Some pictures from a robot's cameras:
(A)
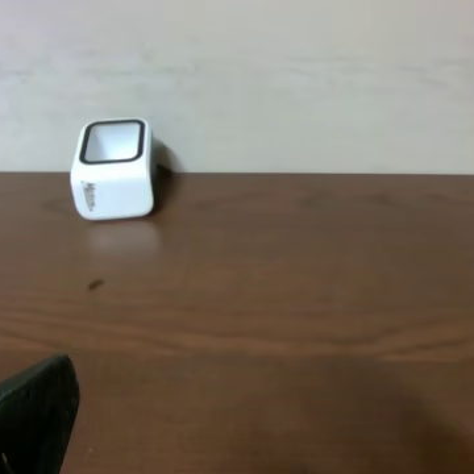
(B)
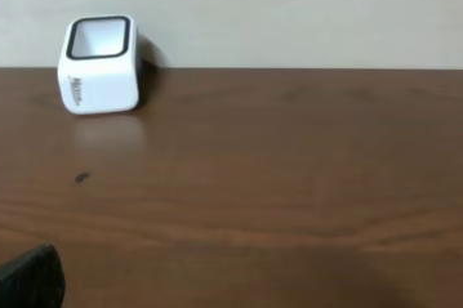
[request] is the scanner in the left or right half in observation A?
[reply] left
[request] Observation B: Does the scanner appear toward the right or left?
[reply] left
